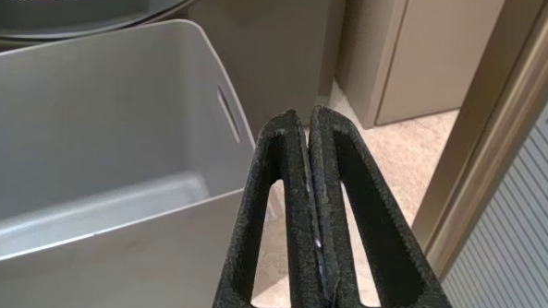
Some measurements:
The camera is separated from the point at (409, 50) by 83.0 cm.
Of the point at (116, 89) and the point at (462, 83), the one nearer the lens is the point at (116, 89).
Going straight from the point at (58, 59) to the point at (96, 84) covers 5.9 cm.
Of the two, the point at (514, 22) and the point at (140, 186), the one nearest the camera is the point at (514, 22).
